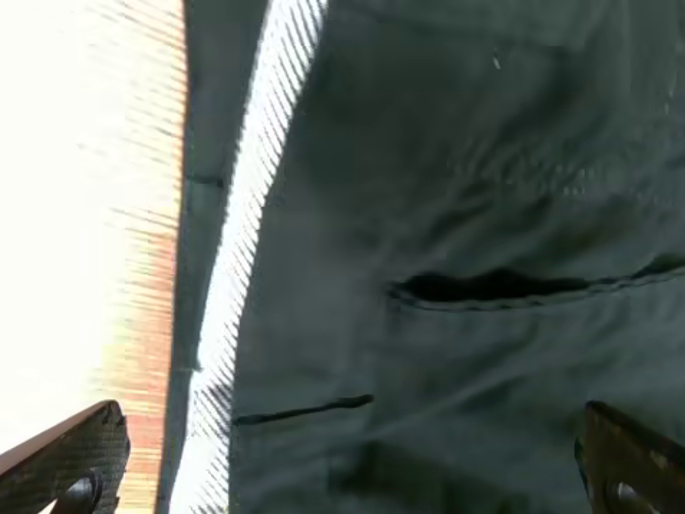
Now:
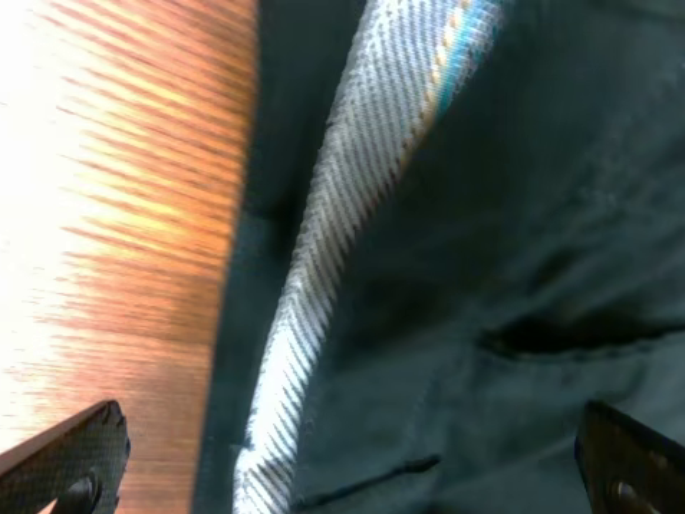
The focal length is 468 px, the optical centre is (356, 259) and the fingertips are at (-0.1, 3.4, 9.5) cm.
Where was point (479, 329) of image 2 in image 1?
[387, 281]
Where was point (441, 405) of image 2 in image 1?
[365, 348]
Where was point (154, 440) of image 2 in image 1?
[134, 371]
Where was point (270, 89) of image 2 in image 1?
[198, 85]
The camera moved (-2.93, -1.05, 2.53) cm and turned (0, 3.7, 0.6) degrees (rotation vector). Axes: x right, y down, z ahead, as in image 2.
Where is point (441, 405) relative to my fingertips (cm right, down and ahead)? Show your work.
In image 1: (365, 348)
Lens distortion: small
Without the rotation = (365, 348) rotated by (0, -3.7, -0.6) degrees = (336, 348)
Disparity in x = 336 − 441 = -105 px
Pixels from centre = 336 − 356 = -20 px
Depth = (focal length × move right − pixels from centre × move ahead) / disparity = (468 × (-2.93) − (-20) × 2.53) / (-105) = (-1371.24 − (-50.6)) / (-105) = -1320.64 / (-105) = 12.6 cm
Right of the camera = (x − centre x) × depth / focal length = (441 − 356) × 12.6 / 468 = 2.3 cm
Down from the camera = (y − centre y) × depth / focal length = (405 − 259) × 12.6 / 468 = 3.9 cm
Offset = (right, down, depth) − fingertips = (2.3, 3.9, 12.6) − (-0.1, 3.4, 9.5) = (2.4, 0.5, 3.1) cm
Would the fingertips close on that exact spot? no
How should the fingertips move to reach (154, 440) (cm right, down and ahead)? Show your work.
In image 1: (134, 371)
Lens distortion: small
Without the rotation = (134, 371) rotated by (0, -3.7, -0.6) degrees = (97, 377)
Disparity in y = 377 − 440 = -63 px
Pixels from centre = 377 − 259 = 118 px
Depth = (focal length × move down − pixels from centre × move ahead) / disparity = (468 × (-1.05) − 118 × 2.53) / (-63) = (-491.4 − 298.54) / (-63) = -789.94 / (-63) = 12.5 cm
Right of the camera = (x − centre x) × depth / focal length = (154 − 356) × 12.5 / 468 = -5.4 cm
Down from the camera = (y − centre y) × depth / focal length = (440 − 259) × 12.5 / 468 = 4.8 cm
Offset = (right, down, depth) − fingertips = (-5.4, 4.8, 12.5) − (-0.1, 3.4, 9.5) = (-5.3, 1.4, 3.0) cm
Would the fingertips close on that exact spot? no
